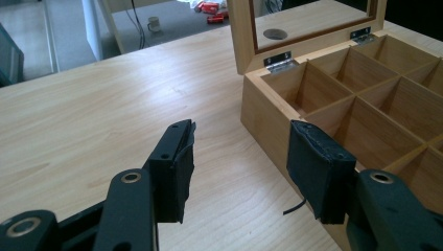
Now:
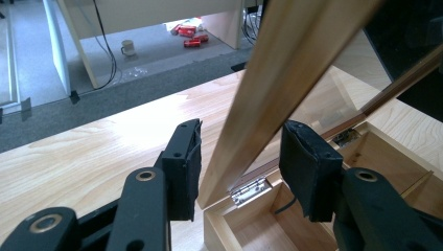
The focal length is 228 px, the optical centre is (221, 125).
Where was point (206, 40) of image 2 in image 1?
[229, 16]
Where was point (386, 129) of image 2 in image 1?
hidden
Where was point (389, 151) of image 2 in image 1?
[405, 49]
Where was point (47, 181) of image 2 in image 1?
[111, 85]
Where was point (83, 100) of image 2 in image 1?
hidden
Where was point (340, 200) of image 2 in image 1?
on the gripper
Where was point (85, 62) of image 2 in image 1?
[116, 35]
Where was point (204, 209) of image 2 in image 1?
[243, 75]
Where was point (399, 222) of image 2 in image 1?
on the gripper
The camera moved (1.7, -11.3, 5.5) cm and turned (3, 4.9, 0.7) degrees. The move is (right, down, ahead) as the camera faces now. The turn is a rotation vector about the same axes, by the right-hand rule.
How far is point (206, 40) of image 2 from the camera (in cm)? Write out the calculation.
Same point in image 1: (229, 16)
Lens distortion: small
Without the rotation = (229, 16) rotated by (-3, -4.9, -0.7) degrees = (208, 30)
Disparity in y = 30 - 40 = -10 px
Pixels from centre = 30 - 125 = -95 px
Depth = (focal length * move down - pixels from centre * move ahead) / disparity = (228 * (-11.3) - (-95) * 5.5) / (-10) = (-2576.4 - (-522.5)) / (-10) = -2053.9 / (-10) = 205.4 cm
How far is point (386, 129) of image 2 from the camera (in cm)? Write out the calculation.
Same point in image 1: hidden, so can't triangulate
Depth: about 37.8 cm
